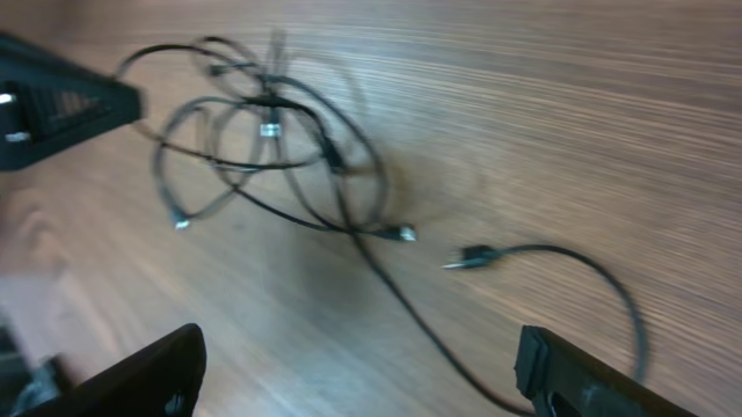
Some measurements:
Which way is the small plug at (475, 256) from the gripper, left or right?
Right.
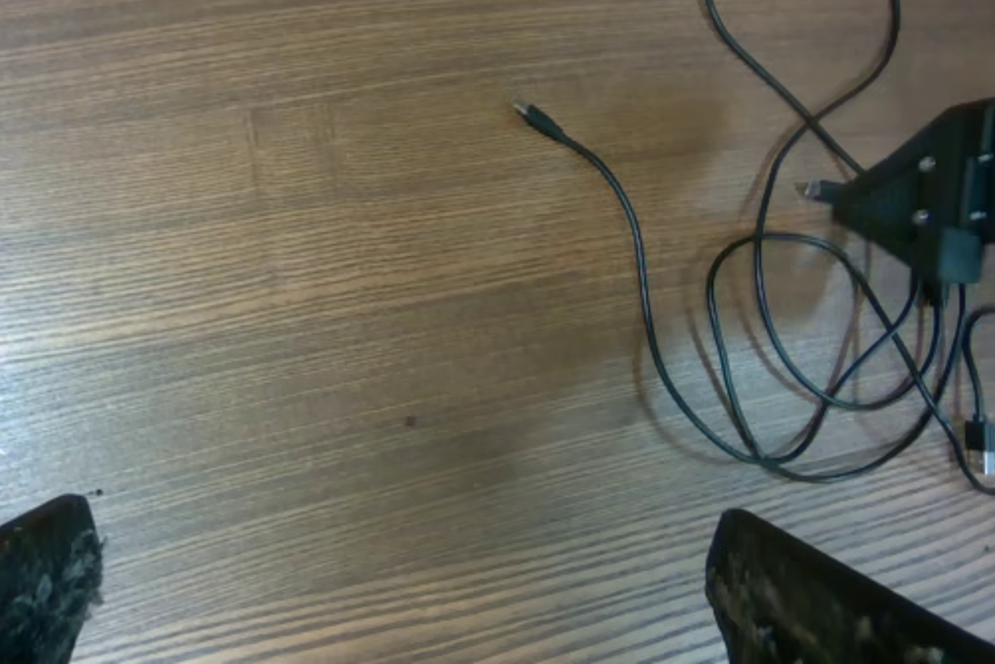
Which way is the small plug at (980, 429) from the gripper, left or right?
Right.
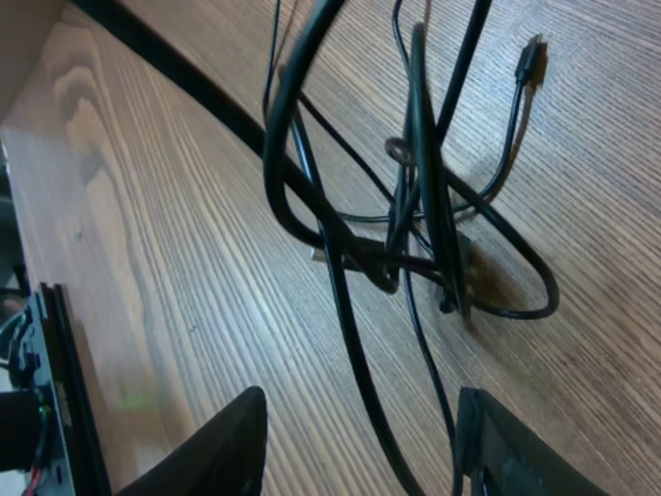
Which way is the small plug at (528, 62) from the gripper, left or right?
Right.
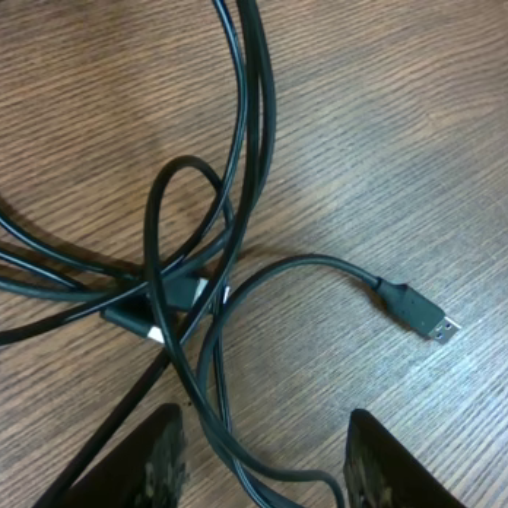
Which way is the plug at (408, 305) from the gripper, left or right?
Right.
